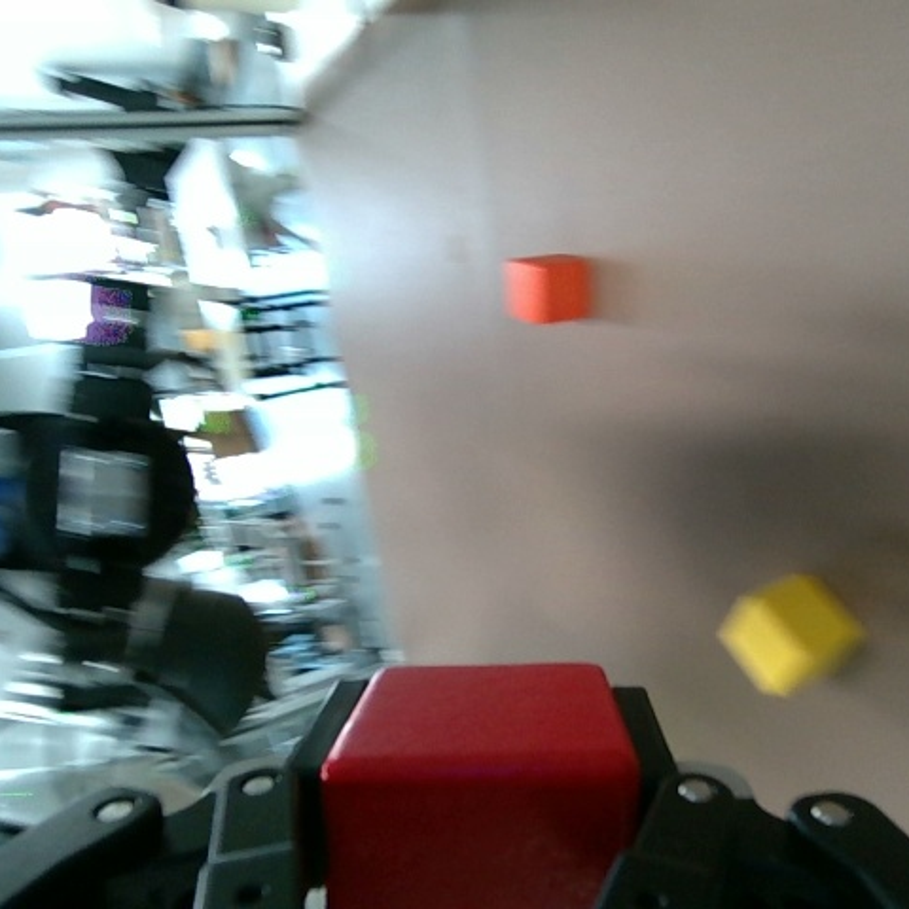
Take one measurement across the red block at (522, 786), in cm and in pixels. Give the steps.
Physical span ≈ 4.9 cm
Endpoints: (322, 786), (639, 786)
Apparent span = 639 - 322 = 317 px
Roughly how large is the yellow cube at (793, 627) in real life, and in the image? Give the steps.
Physical span ≈ 7.2 cm
Endpoints: (745, 669), (833, 594)
Apparent span = √((833 - 745)² + (669 - 594)²) = 116 px
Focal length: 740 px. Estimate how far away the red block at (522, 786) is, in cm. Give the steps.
Depth = focal length · physical span / apparent span = 740 · 4.9 / 317 = 11.4 cm
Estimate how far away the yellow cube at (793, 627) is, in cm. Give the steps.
Depth = focal length · physical span / apparent span = 740 · 7.2 / 116 = 45.9 cm
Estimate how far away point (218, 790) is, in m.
0.11
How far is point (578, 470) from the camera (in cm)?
69.3
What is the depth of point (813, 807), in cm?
10.9
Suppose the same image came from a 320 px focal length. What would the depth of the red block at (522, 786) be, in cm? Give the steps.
Depth = focal length · physical span / apparent span = 320 · 4.9 / 317 = 4.9 cm
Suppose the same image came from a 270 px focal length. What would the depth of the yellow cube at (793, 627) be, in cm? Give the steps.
Depth = focal length · physical span / apparent span = 270 · 7.2 / 116 = 16.8 cm
